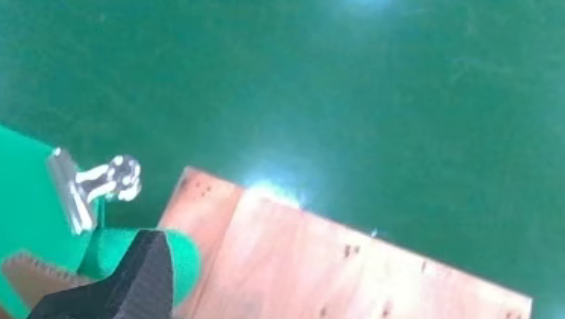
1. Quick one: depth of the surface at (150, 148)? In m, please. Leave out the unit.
0.550
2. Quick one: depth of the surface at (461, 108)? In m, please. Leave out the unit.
0.607
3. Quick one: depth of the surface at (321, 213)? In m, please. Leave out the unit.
0.549
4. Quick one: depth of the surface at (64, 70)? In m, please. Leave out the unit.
0.563
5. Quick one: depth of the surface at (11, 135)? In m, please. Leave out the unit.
0.531
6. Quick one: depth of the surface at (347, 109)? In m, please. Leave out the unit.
0.589
